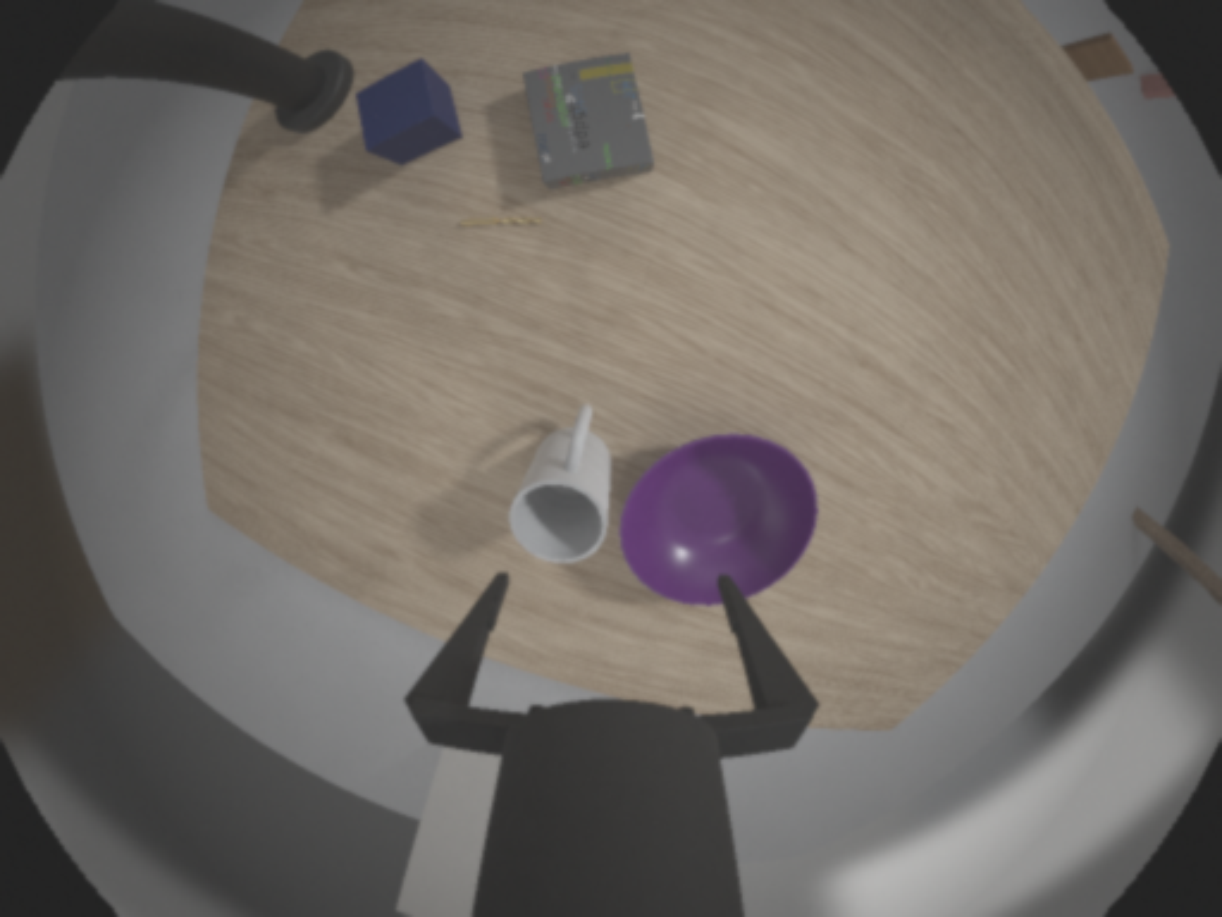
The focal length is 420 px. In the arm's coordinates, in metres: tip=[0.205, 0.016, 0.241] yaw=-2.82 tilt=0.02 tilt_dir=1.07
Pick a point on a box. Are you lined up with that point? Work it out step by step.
Box: at (588, 120)
Going straight down, the gripper lands at: (619, 413)
Error right in the picture ≈ -0.024 m
Error up in the picture ≈ 0.234 m
Picture right, in the arm's axes = (cos(yaw), sin(yaw)) = (cos(-2.82), sin(-2.82)) = (-0.949, -0.316)
Picture up, in the arm's axes = (-sin(yaw), cos(yaw)) = (0.316, -0.949)
Move = error right × picture right + error up × picture up = -0.024 × (-0.949, -0.316) + 0.234 × (0.316, -0.949) = (0.097, -0.214) m
New position = tip + move = (0.205, 0.016) + (0.097, -0.214) = (0.302, -0.198) m
Distance to move = √(0.097² + (-0.214)²) = 0.235 m
Lined up (within 0.02 m)? 0.235 ≥ 0.02, so no
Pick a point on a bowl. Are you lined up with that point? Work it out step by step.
Bowl: at (719, 519)
Going straight down, the gripper lands at: (619, 413)
Error right in the picture ≈ 0.096 m
Error up in the picture ≈ -0.101 m
Picture right, in the arm's axes = (cos(yaw), sin(yaw)) = (cos(-2.82), sin(-2.82)) = (-0.949, -0.316)
Picture up, in the arm's axes = (-sin(yaw), cos(yaw)) = (0.316, -0.949)
Move = error right × picture right + error up × picture up = 0.096 × (-0.949, -0.316) + (-0.101) × (0.316, -0.949) = (-0.123, 0.066) m
New position = tip + move = (0.205, 0.016) + (-0.123, 0.066) = (0.082, 0.082) m
Distance to move = √((-0.123)² + 0.066²) = 0.140 m
Lined up (within 0.02 m)? 0.140 ≥ 0.02, so no
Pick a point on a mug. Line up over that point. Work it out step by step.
Mug: at (562, 509)
Going straight down, the gripper lands at: (619, 413)
Error right in the picture ≈ -0.047 m
Error up in the picture ≈ -0.076 m
Picture right, in the arm's axes = (cos(yaw), sin(yaw)) = (cos(-2.82), sin(-2.82)) = (-0.949, -0.316)
Picture up, in the arm's axes = (-sin(yaw), cos(yaw)) = (0.316, -0.949)
Move = error right × picture right + error up × picture up = -0.047 × (-0.949, -0.316) + (-0.076) × (0.316, -0.949) = (0.021, 0.087) m
New position = tip + move = (0.205, 0.016) + (0.021, 0.087) = (0.226, 0.103) m
Distance to move = √(0.021² + 0.087²) = 0.089 m
Already lined up (within 0.02 m)? 0.089 ≥ 0.02, so no
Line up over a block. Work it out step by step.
Block: at (406, 113)
Going straight down, the gripper lands at: (619, 413)
Error right in the picture ≈ -0.152 m
Error up in the picture ≈ 0.248 m
Picture right, in the arm's axes = (cos(yaw), sin(yaw)) = (cos(-2.82), sin(-2.82)) = (-0.949, -0.316)
Picture up, in the arm's axes = (-sin(yaw), cos(yaw)) = (0.316, -0.949)
Move = error right × picture right + error up × picture up = -0.152 × (-0.949, -0.316) + 0.248 × (0.316, -0.949) = (0.223, -0.187) m
New position = tip + move = (0.205, 0.016) + (0.223, -0.187) = (0.428, -0.171) m
Distance to move = √(0.223² + (-0.187)²) = 0.291 m
Already lined up (within 0.02 m)? 0.291 ≥ 0.02, so no
